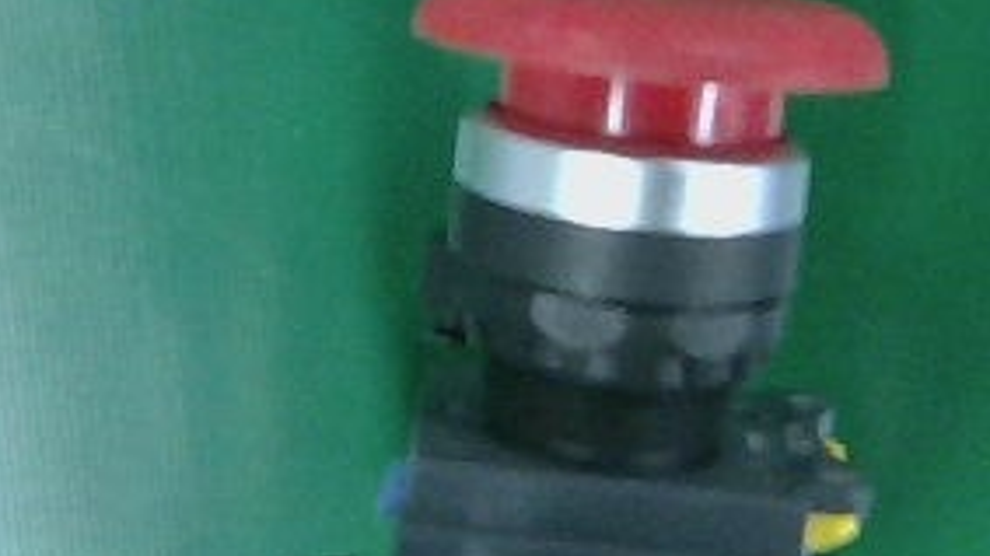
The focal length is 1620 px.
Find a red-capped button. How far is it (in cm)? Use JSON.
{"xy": [617, 57], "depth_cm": 13.4}
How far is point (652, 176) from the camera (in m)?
0.14
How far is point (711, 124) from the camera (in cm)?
13.7
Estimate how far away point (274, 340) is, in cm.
17.6
